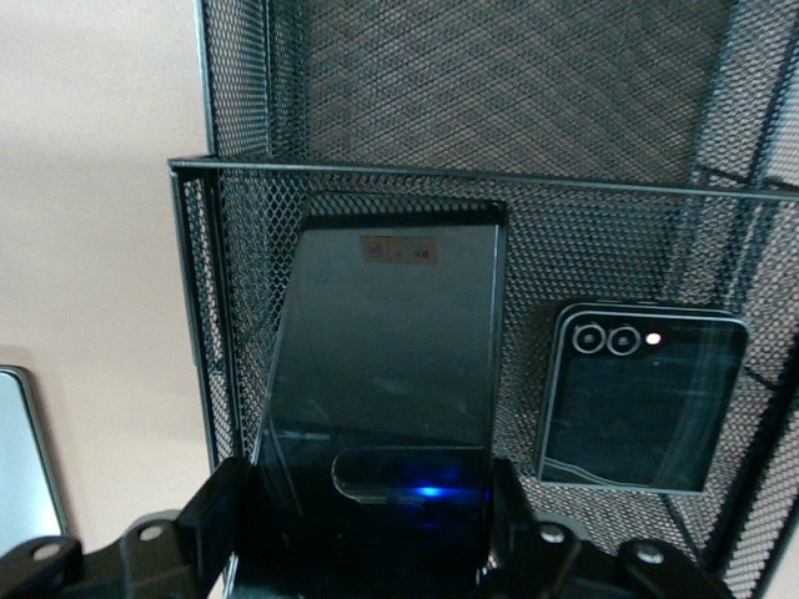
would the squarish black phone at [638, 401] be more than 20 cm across no
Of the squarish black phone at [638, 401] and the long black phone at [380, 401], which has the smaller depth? the long black phone
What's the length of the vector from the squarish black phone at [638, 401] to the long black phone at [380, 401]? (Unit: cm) about 11.1 cm
